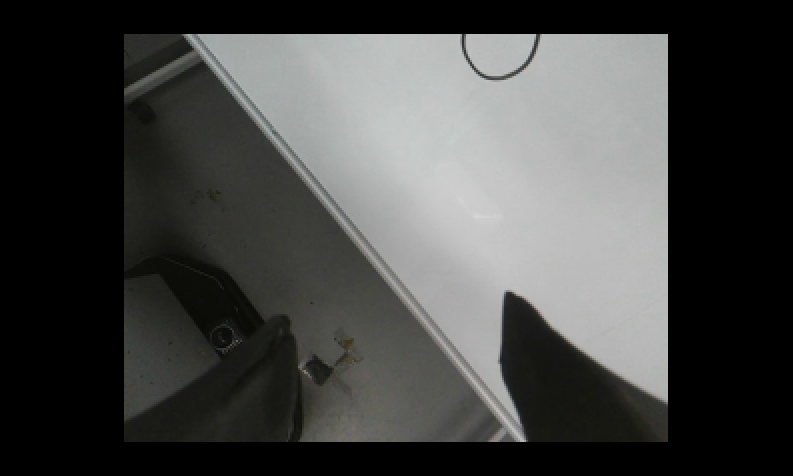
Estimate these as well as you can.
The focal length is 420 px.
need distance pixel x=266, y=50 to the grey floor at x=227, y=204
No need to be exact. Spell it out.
Thirty-two inches

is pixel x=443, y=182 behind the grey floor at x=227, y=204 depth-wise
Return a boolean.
False

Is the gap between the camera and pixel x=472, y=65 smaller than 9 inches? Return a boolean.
False

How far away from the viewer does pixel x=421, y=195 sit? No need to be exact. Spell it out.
Fifteen inches

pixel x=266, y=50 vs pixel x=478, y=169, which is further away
Pixel x=266, y=50

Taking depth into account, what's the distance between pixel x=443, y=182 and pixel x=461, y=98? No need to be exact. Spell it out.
Three inches

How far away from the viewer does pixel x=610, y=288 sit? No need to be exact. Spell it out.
Twelve inches

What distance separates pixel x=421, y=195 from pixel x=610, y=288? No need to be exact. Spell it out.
Seven inches

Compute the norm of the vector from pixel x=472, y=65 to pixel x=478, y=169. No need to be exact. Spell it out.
Three inches

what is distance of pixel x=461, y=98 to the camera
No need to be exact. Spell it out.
Thirteen inches

